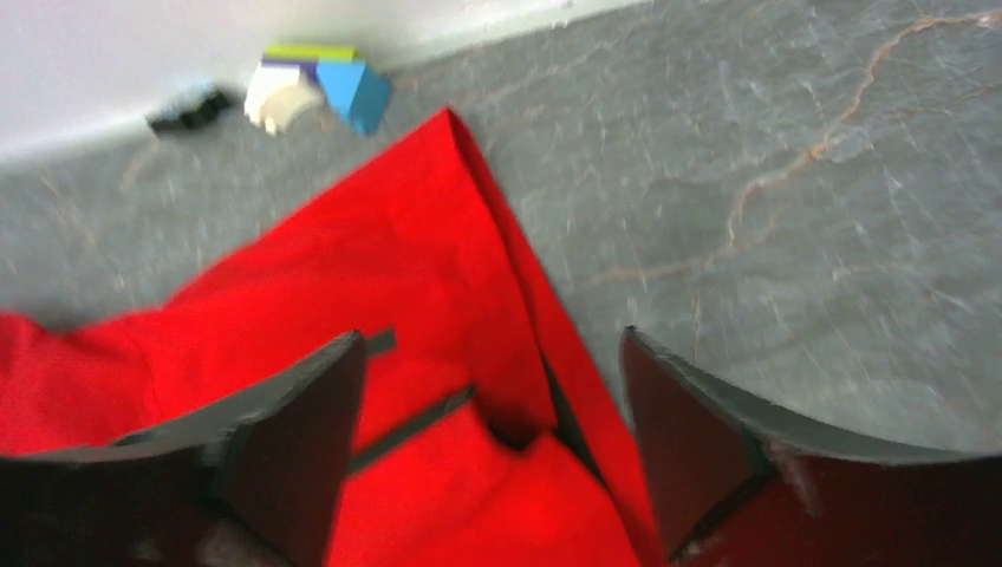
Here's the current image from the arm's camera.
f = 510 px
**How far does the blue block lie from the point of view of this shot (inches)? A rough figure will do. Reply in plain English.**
Relative to the camera, the blue block sits at a depth of 14in.

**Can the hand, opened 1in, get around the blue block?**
No

